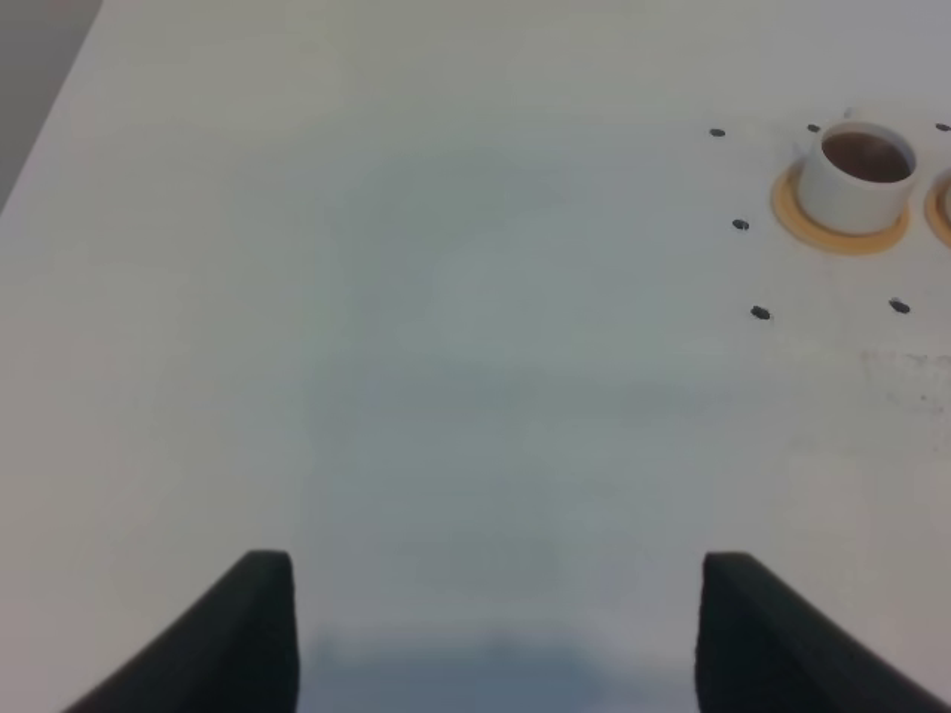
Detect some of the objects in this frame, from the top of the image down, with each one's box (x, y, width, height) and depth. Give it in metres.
1. white cup: [796, 120, 122, 115], 0.426 m
2. round wooden coaster: [771, 163, 140, 92], 0.452 m

